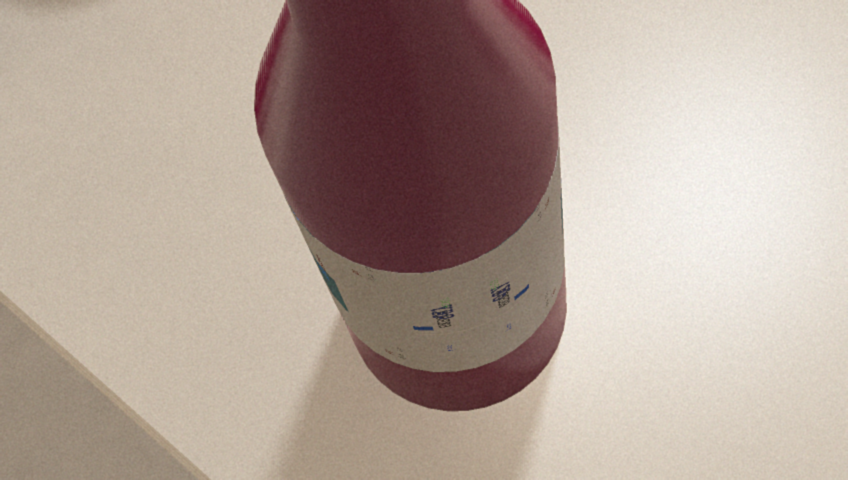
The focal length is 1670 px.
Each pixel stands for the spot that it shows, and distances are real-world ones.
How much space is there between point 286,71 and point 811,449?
0.663 feet

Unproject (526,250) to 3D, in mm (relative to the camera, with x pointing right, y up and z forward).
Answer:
(22, -2, 357)

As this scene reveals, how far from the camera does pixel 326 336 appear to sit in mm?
459

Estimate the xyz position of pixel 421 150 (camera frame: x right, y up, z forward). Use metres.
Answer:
(0.000, 0.016, 0.302)

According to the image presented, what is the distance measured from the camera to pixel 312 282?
0.465m

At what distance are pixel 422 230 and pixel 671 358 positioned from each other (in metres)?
0.149

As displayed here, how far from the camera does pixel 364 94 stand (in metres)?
0.291

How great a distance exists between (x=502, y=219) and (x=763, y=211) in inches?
5.95

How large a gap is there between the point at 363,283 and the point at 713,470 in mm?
131

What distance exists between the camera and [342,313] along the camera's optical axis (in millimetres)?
407

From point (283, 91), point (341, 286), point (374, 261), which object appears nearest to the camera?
point (283, 91)

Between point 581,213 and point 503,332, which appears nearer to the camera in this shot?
point 503,332

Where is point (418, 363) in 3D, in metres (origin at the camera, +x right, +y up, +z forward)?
(-0.001, -0.030, 0.407)

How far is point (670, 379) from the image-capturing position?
44.6 cm

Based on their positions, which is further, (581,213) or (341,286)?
(581,213)

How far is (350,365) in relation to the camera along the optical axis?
0.456 meters

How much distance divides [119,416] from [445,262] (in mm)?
1026

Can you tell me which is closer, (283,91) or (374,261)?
(283,91)

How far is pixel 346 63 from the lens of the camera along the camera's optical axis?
284 millimetres

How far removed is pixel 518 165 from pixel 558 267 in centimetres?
8.6

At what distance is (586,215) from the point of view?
464mm

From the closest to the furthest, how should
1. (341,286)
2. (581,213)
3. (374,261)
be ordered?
(374,261) < (341,286) < (581,213)

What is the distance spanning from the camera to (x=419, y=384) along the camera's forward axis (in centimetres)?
42.7
